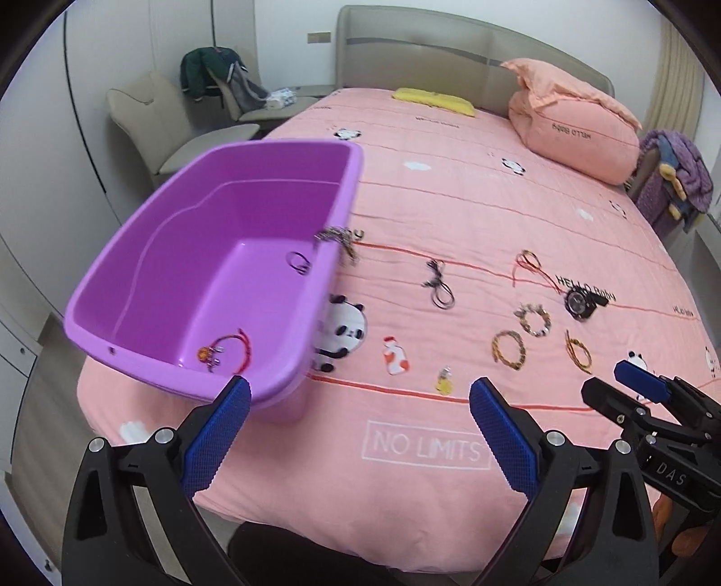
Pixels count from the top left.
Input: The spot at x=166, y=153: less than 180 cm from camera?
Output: yes
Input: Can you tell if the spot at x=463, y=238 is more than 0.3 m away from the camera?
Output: yes
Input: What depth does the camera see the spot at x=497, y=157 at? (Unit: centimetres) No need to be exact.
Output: 81 cm
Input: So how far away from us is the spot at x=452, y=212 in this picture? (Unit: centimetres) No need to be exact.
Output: 56 cm
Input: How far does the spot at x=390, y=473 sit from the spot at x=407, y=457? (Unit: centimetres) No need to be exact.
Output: 3 cm
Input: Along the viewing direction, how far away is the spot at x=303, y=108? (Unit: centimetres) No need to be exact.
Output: 112 cm
